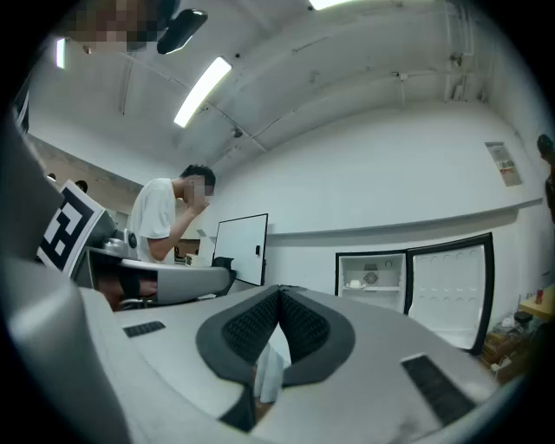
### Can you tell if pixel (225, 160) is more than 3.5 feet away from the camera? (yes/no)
yes

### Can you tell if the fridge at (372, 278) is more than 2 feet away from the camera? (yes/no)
yes

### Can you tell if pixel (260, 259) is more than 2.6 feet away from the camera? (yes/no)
yes

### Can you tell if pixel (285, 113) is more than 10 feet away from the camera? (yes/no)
no

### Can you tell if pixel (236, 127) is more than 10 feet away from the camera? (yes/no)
no

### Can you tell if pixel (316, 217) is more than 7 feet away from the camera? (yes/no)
no

